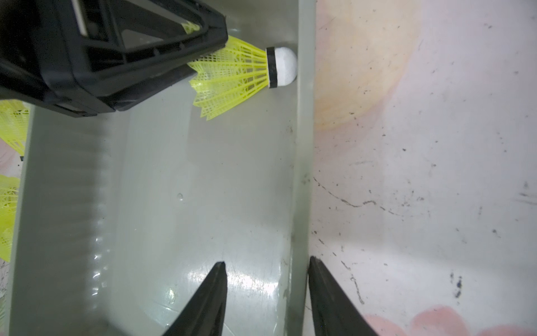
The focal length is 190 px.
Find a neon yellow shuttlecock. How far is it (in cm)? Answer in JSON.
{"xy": [239, 69], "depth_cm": 13.8}
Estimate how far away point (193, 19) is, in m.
0.113
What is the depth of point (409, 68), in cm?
13.3
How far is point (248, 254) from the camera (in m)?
0.160
